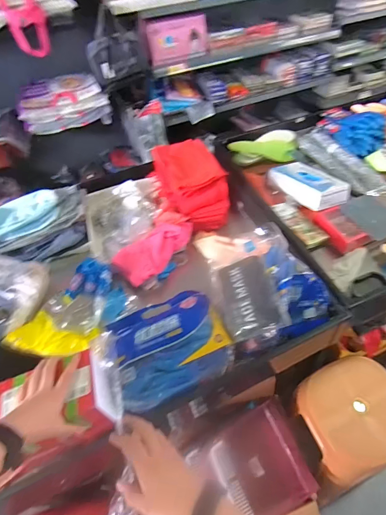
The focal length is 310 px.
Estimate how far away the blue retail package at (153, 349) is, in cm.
66.6
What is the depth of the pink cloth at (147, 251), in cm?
89.5
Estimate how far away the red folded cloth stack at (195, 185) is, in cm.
102.2
